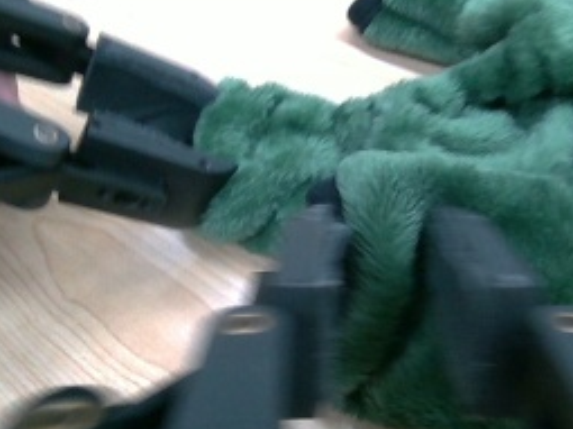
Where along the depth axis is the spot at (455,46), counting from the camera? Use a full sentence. The spot at (455,46) is at a depth of 17.7 centimeters.
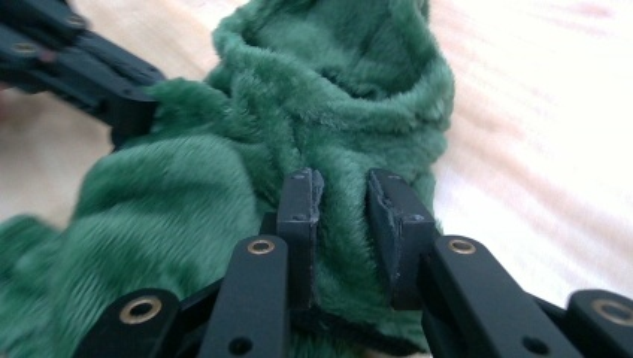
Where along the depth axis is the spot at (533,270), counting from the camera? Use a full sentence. The spot at (533,270) is at a depth of 11.8 centimeters.
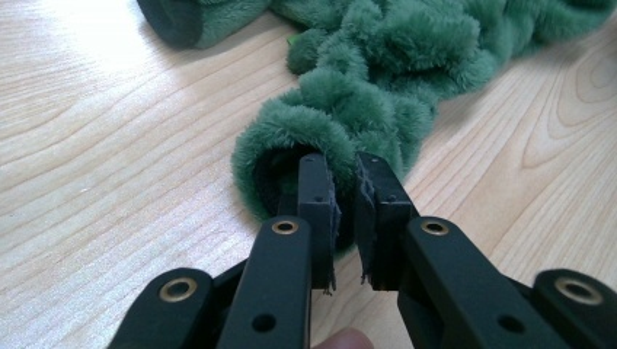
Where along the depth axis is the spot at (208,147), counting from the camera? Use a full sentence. The spot at (208,147) is at a depth of 11.7 centimeters.
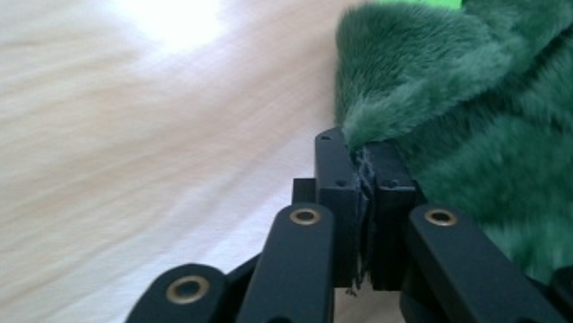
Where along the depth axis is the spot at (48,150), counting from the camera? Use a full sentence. The spot at (48,150) is at a depth of 12.5 centimeters.
